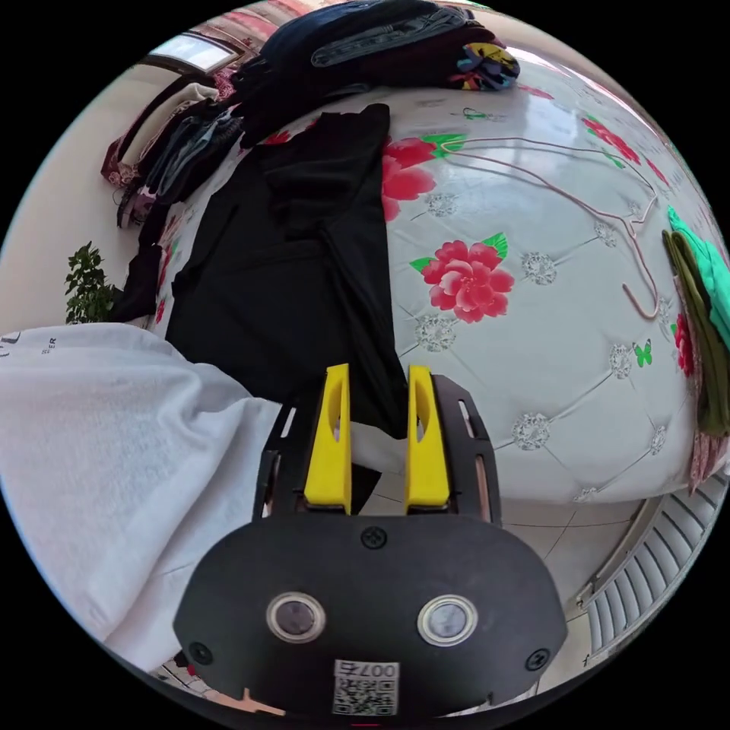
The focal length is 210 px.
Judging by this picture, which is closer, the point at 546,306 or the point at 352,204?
the point at 546,306

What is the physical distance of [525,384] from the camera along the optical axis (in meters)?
0.15

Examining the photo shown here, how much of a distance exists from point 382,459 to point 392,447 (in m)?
0.02

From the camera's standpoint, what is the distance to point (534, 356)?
0.482 feet

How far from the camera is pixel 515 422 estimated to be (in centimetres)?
15.1

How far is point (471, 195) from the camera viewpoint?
0.16m

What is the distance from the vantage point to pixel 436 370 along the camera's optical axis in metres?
0.18

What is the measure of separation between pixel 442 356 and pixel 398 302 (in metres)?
0.07

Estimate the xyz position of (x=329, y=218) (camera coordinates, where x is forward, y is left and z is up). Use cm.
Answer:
(21.2, 4.2, 18.1)

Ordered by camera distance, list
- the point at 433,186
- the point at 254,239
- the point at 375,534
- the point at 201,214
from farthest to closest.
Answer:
the point at 201,214, the point at 254,239, the point at 433,186, the point at 375,534

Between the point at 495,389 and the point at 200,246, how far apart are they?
1.952 ft

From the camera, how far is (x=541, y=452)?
0.463ft

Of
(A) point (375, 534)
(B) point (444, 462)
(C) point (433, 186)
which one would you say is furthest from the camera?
(C) point (433, 186)

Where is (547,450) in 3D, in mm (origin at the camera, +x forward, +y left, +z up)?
(139, -160, -69)

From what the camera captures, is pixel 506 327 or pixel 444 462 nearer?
pixel 444 462

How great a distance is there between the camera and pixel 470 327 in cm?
16.8

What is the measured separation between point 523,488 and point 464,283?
0.650ft

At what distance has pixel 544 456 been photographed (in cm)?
13.9

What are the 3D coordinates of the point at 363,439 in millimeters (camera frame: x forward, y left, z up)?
(198, 2, -64)

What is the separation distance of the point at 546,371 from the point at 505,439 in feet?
0.23

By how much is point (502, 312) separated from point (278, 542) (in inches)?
8.07

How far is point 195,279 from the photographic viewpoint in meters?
0.34

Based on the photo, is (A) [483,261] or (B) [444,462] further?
(A) [483,261]
